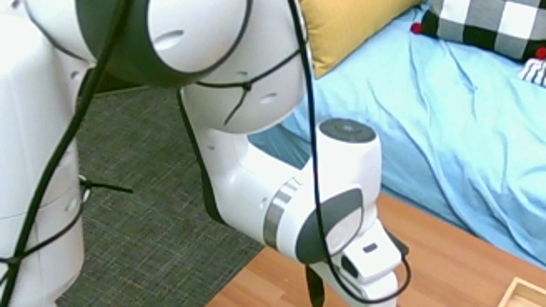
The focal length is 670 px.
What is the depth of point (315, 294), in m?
1.02
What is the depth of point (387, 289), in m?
0.86
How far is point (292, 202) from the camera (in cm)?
74.8
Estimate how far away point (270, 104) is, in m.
0.56
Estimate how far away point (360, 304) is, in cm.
90.0
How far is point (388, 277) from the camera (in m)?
0.87
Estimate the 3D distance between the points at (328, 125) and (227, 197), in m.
0.15
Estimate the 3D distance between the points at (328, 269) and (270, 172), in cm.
21.3
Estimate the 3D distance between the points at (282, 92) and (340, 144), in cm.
21.9
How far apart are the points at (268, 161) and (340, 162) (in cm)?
9.1
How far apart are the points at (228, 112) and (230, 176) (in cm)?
20.0
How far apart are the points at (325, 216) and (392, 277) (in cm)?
17.3
